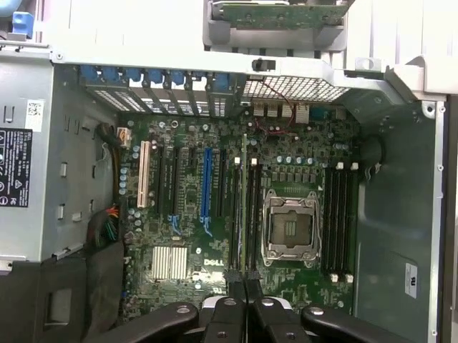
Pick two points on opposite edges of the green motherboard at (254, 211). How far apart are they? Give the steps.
Real span: about 31.5 cm
Endpoints: (120, 214), (355, 210)
Span in pixels = sqrt((355 - 120)^2 + (214 - 210)^2) = 235 px
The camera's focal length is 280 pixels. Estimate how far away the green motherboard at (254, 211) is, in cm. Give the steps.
Depth = focal length * real span / span in pixels = 280 * 31.5 / 235 = 37.5 cm
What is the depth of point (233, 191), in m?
0.381
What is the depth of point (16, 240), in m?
0.228
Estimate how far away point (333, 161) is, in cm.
38.6
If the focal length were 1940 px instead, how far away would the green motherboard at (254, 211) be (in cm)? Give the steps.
Depth = focal length * real span / span in pixels = 1940 * 31.5 / 235 = 260.0 cm
